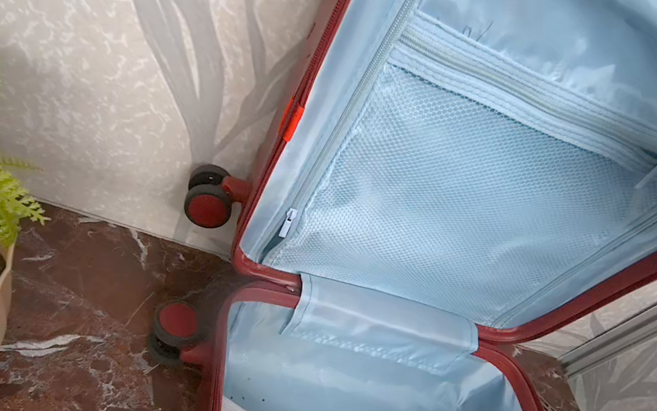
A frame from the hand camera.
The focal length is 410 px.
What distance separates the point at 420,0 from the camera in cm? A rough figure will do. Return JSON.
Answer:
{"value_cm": 30}
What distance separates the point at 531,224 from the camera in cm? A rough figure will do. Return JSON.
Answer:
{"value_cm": 45}
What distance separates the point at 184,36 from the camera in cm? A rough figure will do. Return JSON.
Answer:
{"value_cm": 42}
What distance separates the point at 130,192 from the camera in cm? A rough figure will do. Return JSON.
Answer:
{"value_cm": 53}
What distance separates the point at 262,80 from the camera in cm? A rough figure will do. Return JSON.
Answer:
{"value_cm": 47}
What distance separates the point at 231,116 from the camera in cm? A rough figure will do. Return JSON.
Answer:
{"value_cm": 49}
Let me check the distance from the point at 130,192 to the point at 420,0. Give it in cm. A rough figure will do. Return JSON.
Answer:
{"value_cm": 41}
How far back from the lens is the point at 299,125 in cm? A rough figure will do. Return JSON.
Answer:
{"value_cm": 34}
